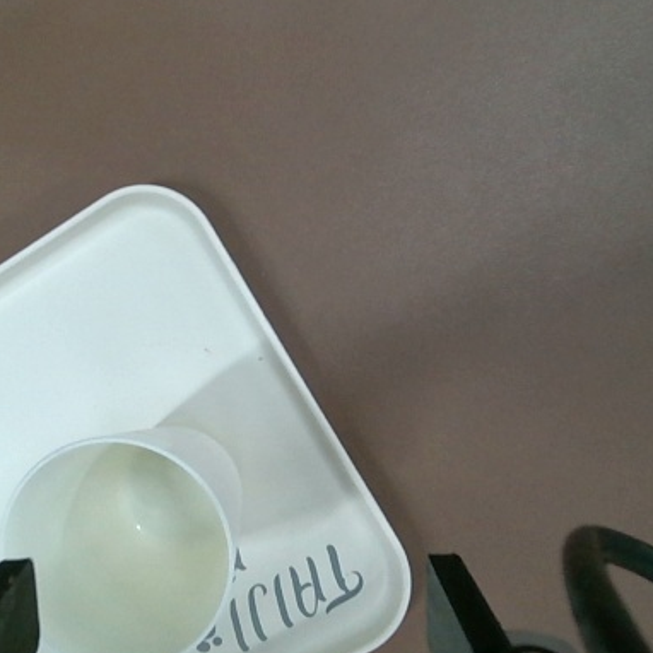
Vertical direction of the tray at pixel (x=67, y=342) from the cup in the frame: up
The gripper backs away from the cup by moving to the right.
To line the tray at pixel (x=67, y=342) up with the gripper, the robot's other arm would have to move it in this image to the right.
